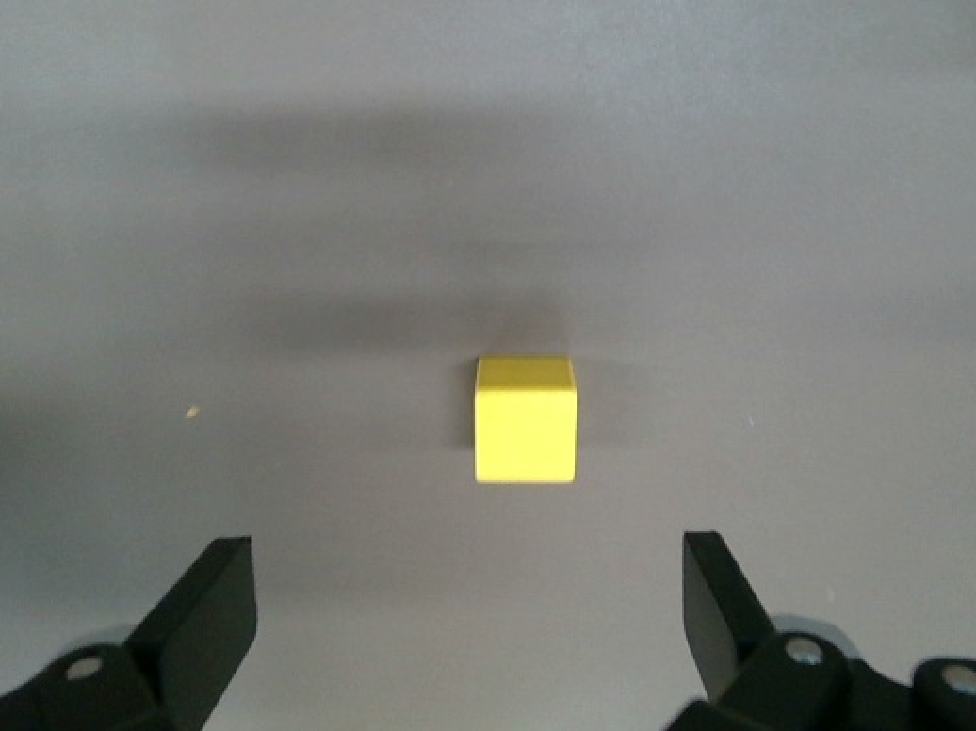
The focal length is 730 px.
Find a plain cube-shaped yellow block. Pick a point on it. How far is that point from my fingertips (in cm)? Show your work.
Where the fingertips would meet: at (469, 547), depth ≈ 16.4 cm
Plain cube-shaped yellow block: at (526, 402), depth ≈ 35.1 cm
Forward = object depth − fingertip depth = 35.1 − 16.4 = 18.7 cm
Right of the fingertips ≈ 1.5 cm
Down from the fingertips ≈ -0.2 cm
Total distance = √(forward² + right² + down²) = √(18.7² + 1.5² + (-0.2)²) = 18.8 cm
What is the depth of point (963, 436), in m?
0.40
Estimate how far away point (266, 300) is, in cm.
38.4
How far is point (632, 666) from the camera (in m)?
0.45
